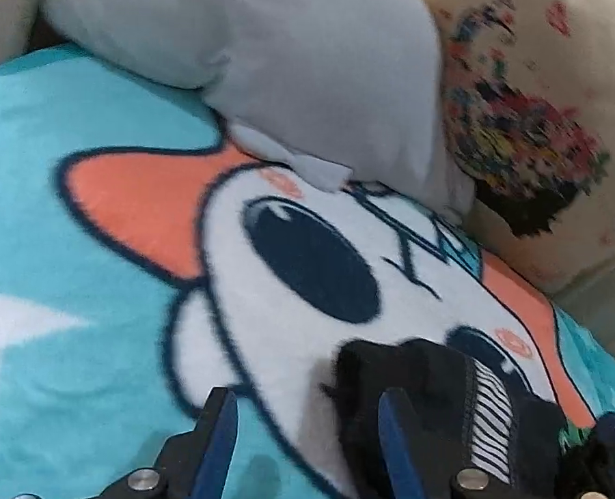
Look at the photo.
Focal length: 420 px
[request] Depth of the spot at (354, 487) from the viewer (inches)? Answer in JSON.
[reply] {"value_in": 6.4}
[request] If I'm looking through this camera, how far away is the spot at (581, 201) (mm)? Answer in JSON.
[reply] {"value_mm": 339}
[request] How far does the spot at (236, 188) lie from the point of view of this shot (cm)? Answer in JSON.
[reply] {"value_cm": 27.1}
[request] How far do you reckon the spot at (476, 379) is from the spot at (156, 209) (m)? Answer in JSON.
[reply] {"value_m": 0.197}
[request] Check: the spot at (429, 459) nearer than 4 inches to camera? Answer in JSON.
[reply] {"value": true}
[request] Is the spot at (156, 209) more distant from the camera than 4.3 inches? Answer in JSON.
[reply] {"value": true}
